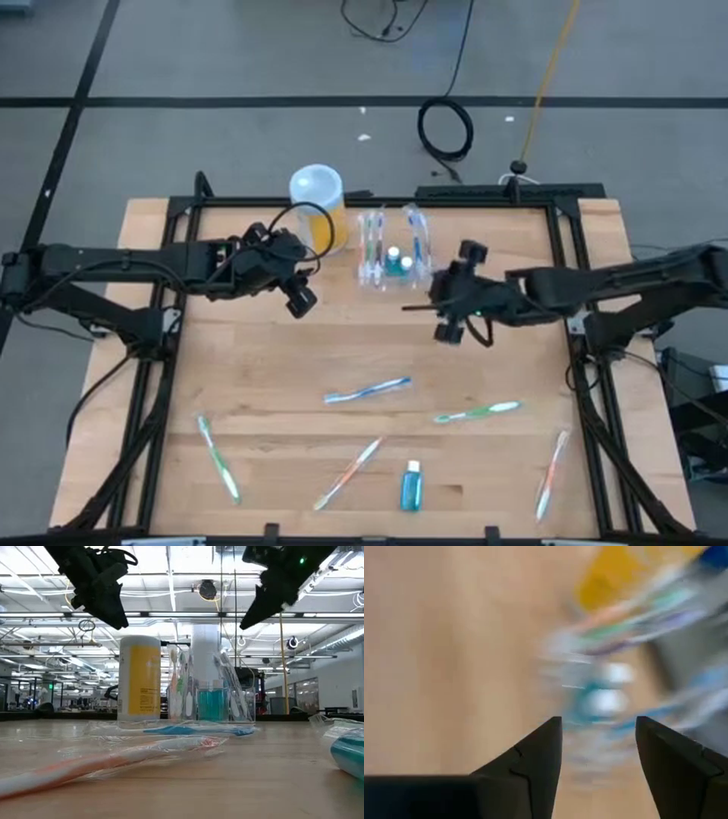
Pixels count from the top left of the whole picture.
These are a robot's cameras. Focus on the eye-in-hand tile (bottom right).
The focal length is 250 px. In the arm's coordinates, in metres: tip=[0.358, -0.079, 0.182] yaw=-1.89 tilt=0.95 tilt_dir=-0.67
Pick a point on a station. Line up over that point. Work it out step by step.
Station: pixel (608, 697)
Where the gripper would land: (510, 777)
Offset right in the image ≈ 0.063 m
Offset up in the image ≈ 0.063 m
Image right, in the arm's axes = (cos(yaw), sin(yaw)) = (cos(-1.89), sin(-1.89)) = (-0.314, -0.949)
Image up, in the arm's axes = (-sin(yaw), cos(yaw)) = (0.949, -0.314)
Move = offset right × image right + offset up × image up = 0.063 × (-0.314, -0.949) + 0.063 × (0.949, -0.314) = (0.040, -0.080) m
New position = tip + move = (0.358, -0.079) + (0.040, -0.080) = (0.398, -0.159) m
Length of the move = √(0.040² + (-0.080)²) = 0.089 m
Lined up to begin with (within 0.02 m)? 0.089 ≥ 0.02, so no
